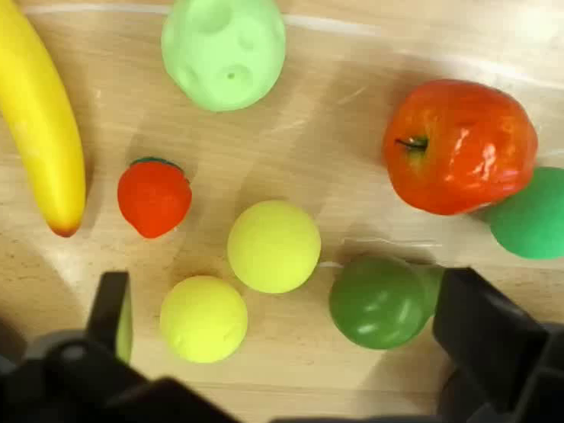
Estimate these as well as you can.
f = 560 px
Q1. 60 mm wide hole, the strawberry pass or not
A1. yes

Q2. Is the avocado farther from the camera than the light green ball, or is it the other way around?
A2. the avocado

